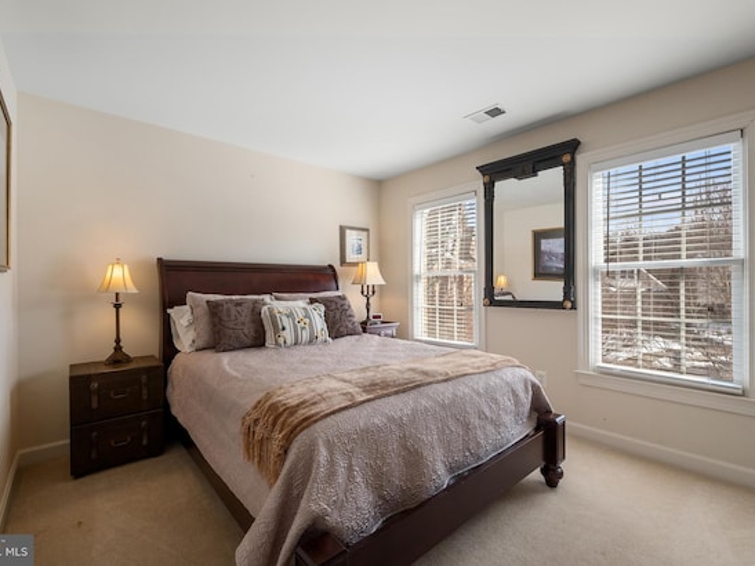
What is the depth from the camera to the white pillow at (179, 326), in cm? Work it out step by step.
Edges: (178, 305), (187, 352)
Real size across the view ≈ 37.6 cm
Apparent size = √((187 - 178)² + (352 - 305)²) = 48 px
Focal length ≈ 370 px
Distance from the camera = focal length · real size / apparent size = 370 · 37.6 / 48 = 289.8 cm
